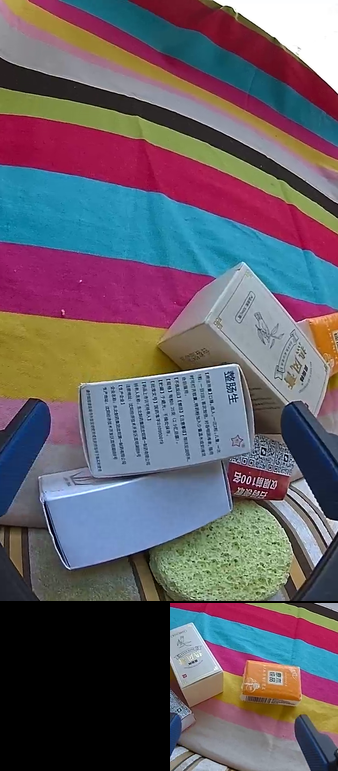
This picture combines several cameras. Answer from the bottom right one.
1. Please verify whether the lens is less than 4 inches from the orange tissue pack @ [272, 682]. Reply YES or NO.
NO
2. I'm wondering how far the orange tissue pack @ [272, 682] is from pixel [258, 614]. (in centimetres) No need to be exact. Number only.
17
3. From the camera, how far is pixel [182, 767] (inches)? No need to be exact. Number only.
6
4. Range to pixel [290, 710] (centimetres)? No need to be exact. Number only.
24
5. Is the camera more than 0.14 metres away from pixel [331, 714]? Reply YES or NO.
YES
